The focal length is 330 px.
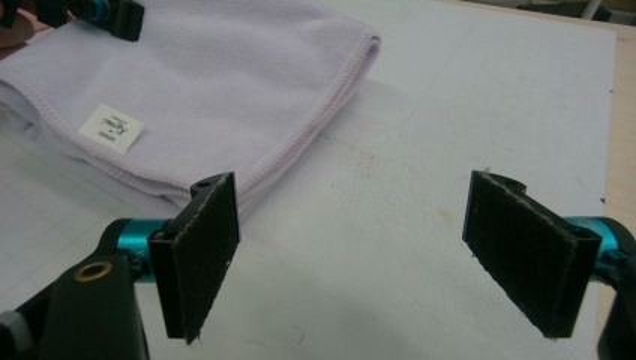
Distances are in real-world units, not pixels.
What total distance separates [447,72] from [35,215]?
1.021ft

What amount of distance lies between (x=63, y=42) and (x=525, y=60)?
0.363 m

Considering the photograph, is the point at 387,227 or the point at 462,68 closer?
the point at 387,227

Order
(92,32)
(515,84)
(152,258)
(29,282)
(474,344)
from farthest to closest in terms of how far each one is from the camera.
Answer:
(515,84) > (92,32) > (29,282) > (474,344) > (152,258)

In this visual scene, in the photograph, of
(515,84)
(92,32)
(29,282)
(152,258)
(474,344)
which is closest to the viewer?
(152,258)

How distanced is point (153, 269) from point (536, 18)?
432 millimetres

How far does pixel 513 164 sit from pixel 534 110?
0.067m

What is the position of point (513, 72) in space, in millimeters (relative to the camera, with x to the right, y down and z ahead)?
(166, -91, 274)

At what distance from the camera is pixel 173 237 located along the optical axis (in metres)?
0.067

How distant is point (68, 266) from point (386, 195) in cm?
17.3

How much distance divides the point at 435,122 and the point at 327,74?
85 millimetres

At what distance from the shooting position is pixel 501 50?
302 millimetres

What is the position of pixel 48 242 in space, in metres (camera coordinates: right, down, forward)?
(-0.147, 0.034, 0.176)

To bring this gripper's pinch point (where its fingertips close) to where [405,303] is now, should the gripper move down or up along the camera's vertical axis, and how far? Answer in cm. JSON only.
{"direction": "down", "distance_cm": 4.9}

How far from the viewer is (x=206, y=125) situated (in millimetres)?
206

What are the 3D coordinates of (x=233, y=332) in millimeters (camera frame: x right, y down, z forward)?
(-36, 66, 140)

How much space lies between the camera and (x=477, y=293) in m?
0.148

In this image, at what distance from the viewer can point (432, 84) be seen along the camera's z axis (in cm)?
26.6

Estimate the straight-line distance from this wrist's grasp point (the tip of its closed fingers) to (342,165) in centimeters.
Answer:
9.6

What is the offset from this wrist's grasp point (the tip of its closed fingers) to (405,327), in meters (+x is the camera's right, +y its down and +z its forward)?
(0.029, 0.057, 0.026)

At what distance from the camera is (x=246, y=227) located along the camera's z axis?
0.583 ft

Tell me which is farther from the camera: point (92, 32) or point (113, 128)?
point (92, 32)

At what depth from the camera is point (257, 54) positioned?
21.9 cm

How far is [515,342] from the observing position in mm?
133

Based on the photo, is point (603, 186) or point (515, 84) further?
point (515, 84)

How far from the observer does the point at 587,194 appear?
0.602 feet

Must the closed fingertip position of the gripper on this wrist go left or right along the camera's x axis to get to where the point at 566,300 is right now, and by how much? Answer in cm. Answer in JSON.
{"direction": "right", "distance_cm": 4.2}
